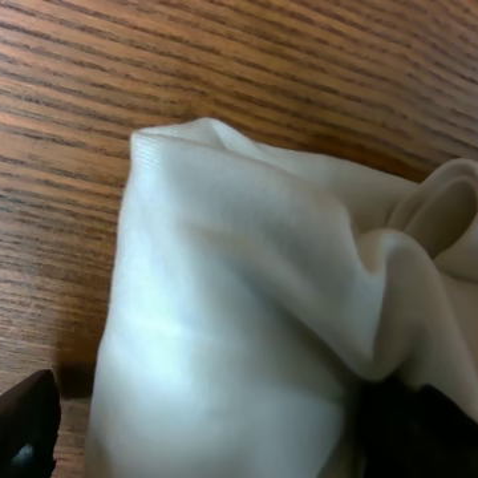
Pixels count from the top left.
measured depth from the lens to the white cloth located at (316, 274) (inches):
3
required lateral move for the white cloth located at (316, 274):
right
